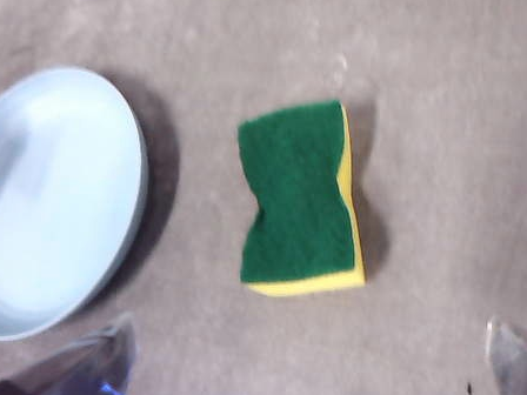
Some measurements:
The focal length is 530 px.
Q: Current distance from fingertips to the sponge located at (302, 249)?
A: 5.7 inches
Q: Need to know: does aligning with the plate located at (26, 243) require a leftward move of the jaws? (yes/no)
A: yes
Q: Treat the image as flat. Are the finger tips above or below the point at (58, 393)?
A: above
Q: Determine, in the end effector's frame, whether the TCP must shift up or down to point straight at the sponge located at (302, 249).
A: down
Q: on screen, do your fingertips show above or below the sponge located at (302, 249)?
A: below
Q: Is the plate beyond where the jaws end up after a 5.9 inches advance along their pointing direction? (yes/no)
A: yes
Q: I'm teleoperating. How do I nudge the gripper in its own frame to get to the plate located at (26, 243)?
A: 8.3 inches left, 3.1 inches down and 9.8 inches forward
